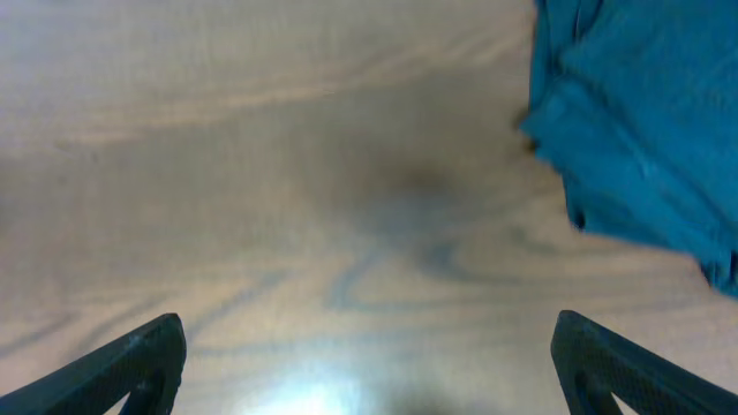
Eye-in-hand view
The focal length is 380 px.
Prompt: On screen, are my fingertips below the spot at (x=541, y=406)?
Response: No.

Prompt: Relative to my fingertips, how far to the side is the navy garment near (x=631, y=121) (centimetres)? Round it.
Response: I'd say 22 cm to the right.

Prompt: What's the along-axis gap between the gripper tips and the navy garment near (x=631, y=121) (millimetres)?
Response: 233 mm along the approach axis.

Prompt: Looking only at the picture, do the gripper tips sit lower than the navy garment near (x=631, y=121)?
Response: Yes.

